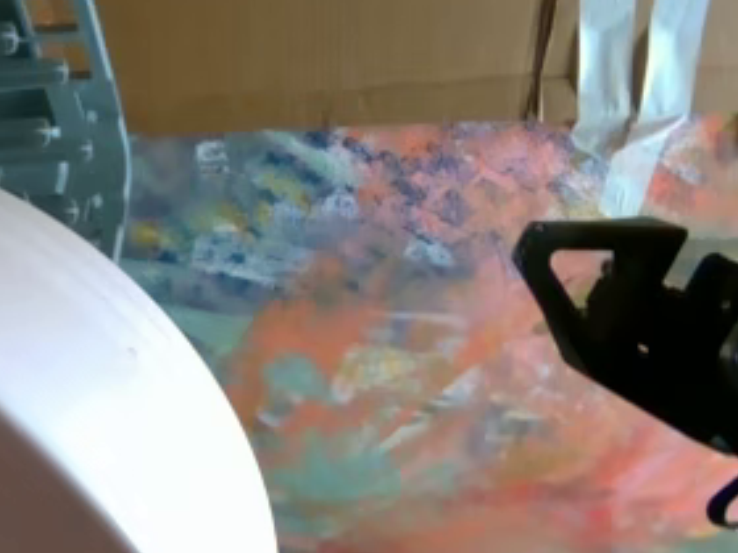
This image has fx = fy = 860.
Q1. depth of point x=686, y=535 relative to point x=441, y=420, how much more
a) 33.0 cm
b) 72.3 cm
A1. a

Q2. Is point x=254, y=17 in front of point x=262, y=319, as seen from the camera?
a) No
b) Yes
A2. b

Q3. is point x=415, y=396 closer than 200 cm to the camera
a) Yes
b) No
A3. a

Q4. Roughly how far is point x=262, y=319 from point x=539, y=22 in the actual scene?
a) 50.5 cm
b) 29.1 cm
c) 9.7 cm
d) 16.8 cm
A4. a

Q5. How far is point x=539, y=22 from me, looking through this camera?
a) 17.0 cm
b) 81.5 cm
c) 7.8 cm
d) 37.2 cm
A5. b

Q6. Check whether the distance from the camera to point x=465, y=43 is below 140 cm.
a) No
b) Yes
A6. b

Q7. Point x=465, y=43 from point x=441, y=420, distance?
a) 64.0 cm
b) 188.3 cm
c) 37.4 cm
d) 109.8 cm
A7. a

